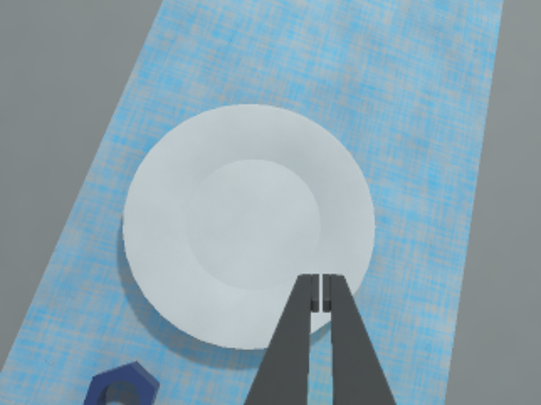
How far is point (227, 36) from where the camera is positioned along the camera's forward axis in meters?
0.308

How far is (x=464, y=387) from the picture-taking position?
0.882 feet

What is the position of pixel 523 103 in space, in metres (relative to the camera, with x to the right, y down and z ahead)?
(0.205, -0.081, 0.323)

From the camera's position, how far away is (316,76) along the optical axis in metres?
0.308

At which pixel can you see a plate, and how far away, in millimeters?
[244,220], 276 millimeters

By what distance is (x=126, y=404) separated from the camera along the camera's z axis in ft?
0.822

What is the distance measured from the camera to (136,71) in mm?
296

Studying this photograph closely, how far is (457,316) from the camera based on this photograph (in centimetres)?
27.9

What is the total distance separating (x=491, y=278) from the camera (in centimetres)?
28.7

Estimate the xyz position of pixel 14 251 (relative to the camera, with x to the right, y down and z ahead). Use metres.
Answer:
(-0.142, 0.027, 0.265)

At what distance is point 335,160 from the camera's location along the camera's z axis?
0.918 feet
